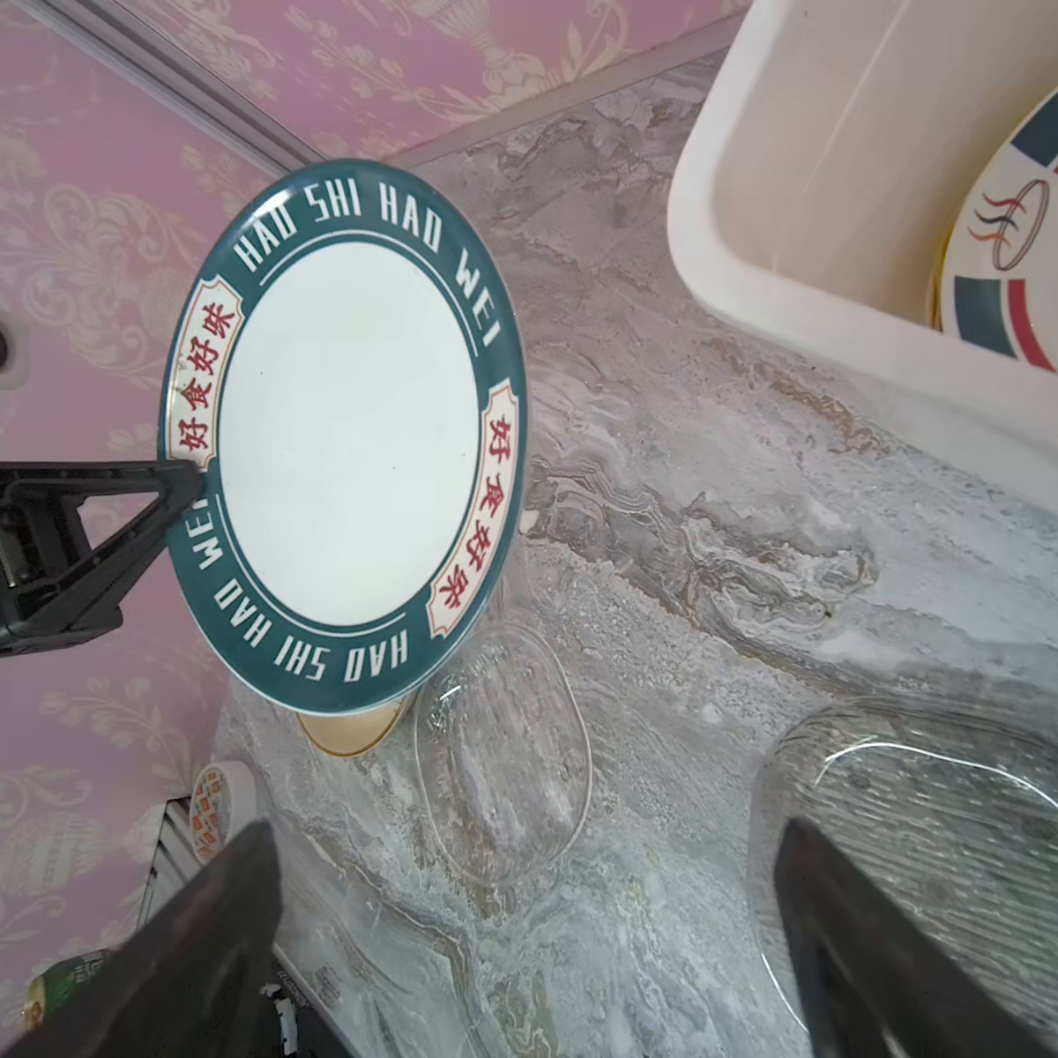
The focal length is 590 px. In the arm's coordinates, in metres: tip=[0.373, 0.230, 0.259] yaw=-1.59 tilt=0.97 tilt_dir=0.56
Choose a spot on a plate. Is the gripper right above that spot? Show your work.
Plate: at (345, 409)
Going straight down, the gripper lands at: (849, 765)
Offset right in the picture ≈ -0.109 m
Offset up in the picture ≈ 0.120 m
Picture right, in the arm's axes = (cos(yaw), sin(yaw)) = (cos(-1.59), sin(-1.59)) = (-0.019, -1.000)
Picture up, in the arm's axes = (-sin(yaw), cos(yaw)) = (1.000, -0.019)
Move = offset right * picture right + offset up * picture up = -0.109 * (-0.019, -1.000) + 0.120 * (1.000, -0.019) = (0.122, 0.107) m
New position = tip + move = (0.373, 0.230) + (0.122, 0.107) = (0.495, 0.337) m
Length of the move = sqrt(0.122^2 + 0.107^2) = 0.162 m
Lined up (within 0.02 m)? 0.162 >= 0.02, so no
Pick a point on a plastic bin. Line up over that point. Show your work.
Plastic bin: at (868, 100)
Going straight down, the gripper lands at: (849, 765)
Offset right in the picture ≈ 0.060 m
Offset up in the picture ≈ 0.209 m
Picture right, in the arm's axes = (cos(yaw), sin(yaw)) = (cos(-1.59), sin(-1.59)) = (-0.019, -1.000)
Picture up, in the arm's axes = (-sin(yaw), cos(yaw)) = (1.000, -0.019)
Move = offset right * picture right + offset up * picture up = 0.060 * (-0.019, -1.000) + 0.209 * (1.000, -0.019) = (0.208, -0.064) m
New position = tip + move = (0.373, 0.230) + (0.208, -0.064) = (0.581, 0.166) m
Length of the move = sqrt(0.208^2 + (-0.064)^2) = 0.218 m
Lined up already (within 0.02 m)? 0.218 >= 0.02, so no
